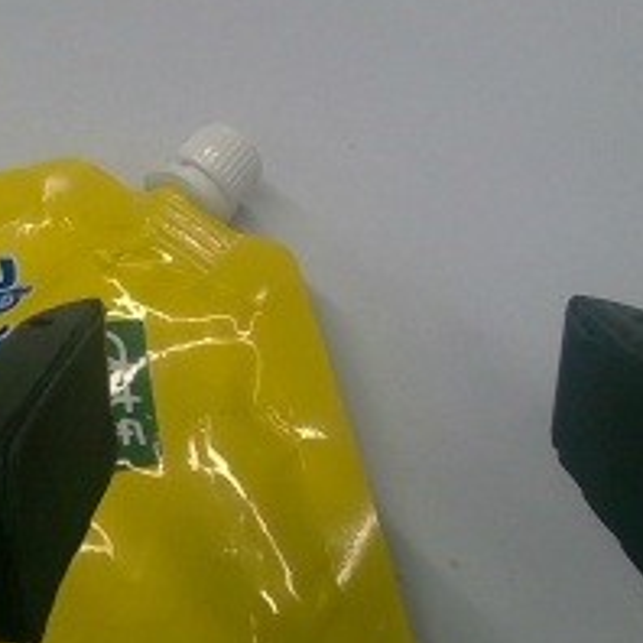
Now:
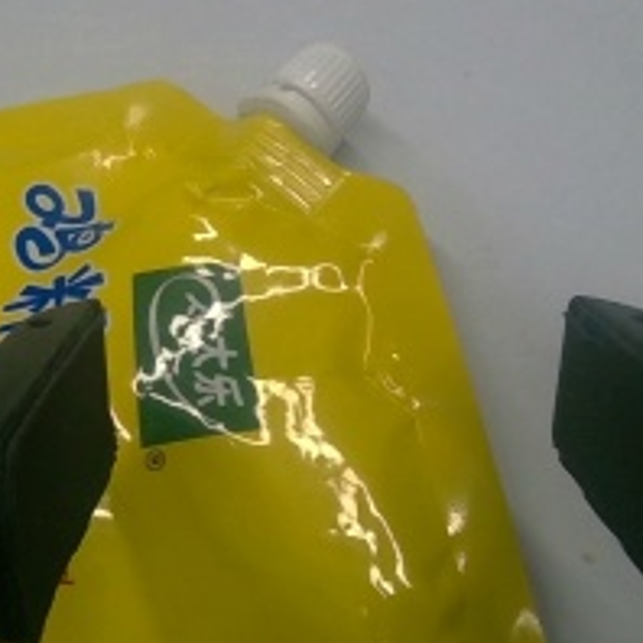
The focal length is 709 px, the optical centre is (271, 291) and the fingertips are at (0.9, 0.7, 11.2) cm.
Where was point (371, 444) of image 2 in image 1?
[259, 473]
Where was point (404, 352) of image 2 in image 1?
[288, 391]
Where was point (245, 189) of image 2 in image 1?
[151, 254]
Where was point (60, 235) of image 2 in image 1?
out of view
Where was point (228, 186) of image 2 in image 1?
[136, 252]
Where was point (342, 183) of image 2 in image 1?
[236, 245]
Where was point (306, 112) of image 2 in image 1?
[204, 184]
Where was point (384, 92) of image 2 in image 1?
[276, 163]
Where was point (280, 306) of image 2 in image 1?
[181, 356]
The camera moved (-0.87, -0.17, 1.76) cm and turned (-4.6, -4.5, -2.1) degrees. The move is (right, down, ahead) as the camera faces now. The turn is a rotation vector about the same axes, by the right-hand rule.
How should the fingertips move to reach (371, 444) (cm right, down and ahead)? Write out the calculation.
Same point in image 1: (259, 473)
Lens distortion: small
Corrected for the turn = (259, 473) rotated by (4.6, 4.5, 2.1) degrees = (309, 414)
Shift in x = 309 − 371 = -62 px
Pixels from centre = 309 − 271 = 38 px
Depth = (focal length × move right − pixels from centre × move ahead) ÷ shift = (709 × (-0.87) − 38 × 1.76) ÷ (-62) = (-616.83 − 66.88) ÷ (-62) = -683.71 ÷ (-62) = 11.0 cm
Right of the camera = (x − centre x) × depth ÷ focal length = (371 − 271) × 11.0 ÷ 709 = 1.6 cm
Down from the camera = (y − centre y) × depth ÷ focal length = (444 − 291) × 11.0 ÷ 709 = 2.4 cm
From the fingertips = (right, down, depth) − fingertips = (1.6, 2.4, 11.0) − (0.9, 0.7, 11.2) = (0.7, 1.7, -0.2) cm
Between the fingers? maybe
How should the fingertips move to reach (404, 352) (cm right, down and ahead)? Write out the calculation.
Same point in image 1: (288, 391)
Lens distortion: small
Corrected for the turn = (288, 391) rotated by (4.6, 4.5, 2.1) degrees = (341, 335)
Shift in x = 341 − 404 = -63 px
Pixels from centre = 341 − 271 = 70 px
Depth = (focal length × move right − pixels from centre × move ahead) ÷ shift = (709 × (-0.87) − 70 × 1.76) ÷ (-63) = (-616.83 − 123.2) ÷ (-63) = -740.03 ÷ (-63) = 11.7 cm
Right of the camera = (x − centre x) × depth ÷ focal length = (404 − 271) × 11.7 ÷ 709 = 2.2 cm
Down from the camera = (y − centre y) × depth ÷ focal length = (352 − 291) × 11.7 ÷ 709 = 1.0 cm
From the fingertips = (right, down, depth) − fingertips = (2.2, 1.0, 11.7) − (0.9, 0.7, 11.2) = (1.3, 0.3, 0.5) cm
Between the fingers? yes
